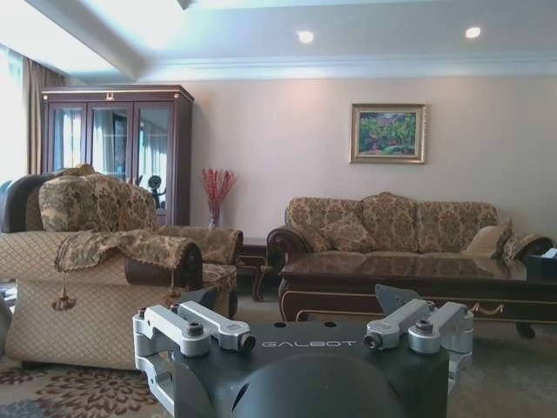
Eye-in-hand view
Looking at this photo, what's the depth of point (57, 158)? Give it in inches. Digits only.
143.6

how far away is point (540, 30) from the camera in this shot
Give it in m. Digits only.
3.122

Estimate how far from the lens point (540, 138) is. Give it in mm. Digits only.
3509

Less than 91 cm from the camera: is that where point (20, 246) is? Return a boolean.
False

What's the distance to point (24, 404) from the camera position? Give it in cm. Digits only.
136.3

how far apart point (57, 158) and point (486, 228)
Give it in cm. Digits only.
435.2

